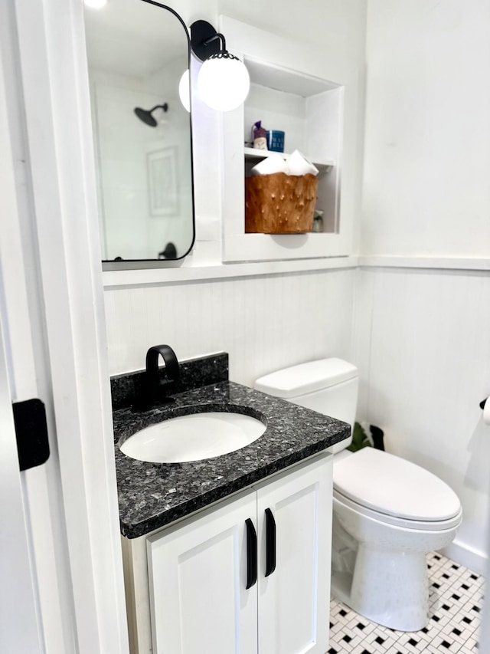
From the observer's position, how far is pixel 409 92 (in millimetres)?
1735

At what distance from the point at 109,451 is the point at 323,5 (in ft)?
5.88

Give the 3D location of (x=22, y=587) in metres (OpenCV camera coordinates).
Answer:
(-0.27, 0.31, 0.53)

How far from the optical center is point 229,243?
1.48 meters

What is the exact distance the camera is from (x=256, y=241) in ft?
5.09

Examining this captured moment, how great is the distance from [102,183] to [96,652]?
104 cm

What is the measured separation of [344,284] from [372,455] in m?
0.73

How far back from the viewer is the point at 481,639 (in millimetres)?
357

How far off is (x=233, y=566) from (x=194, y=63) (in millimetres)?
1361

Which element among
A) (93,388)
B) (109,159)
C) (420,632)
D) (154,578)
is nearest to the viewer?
(93,388)

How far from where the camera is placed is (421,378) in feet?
6.02

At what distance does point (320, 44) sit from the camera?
5.49 feet

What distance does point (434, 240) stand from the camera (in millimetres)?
1740

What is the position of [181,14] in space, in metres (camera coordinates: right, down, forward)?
(-0.18, -0.90, 1.27)

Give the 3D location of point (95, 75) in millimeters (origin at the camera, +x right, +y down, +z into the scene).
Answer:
(-391, -656, 1156)

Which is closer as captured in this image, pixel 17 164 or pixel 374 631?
pixel 17 164

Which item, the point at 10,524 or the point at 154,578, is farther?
the point at 154,578

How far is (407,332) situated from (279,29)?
1238mm

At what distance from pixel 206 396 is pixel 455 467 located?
109 centimetres

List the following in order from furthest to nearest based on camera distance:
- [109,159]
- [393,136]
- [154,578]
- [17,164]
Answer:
[393,136]
[109,159]
[154,578]
[17,164]

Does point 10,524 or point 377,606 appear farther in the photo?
point 377,606

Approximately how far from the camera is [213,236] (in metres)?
1.45

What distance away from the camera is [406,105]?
175cm
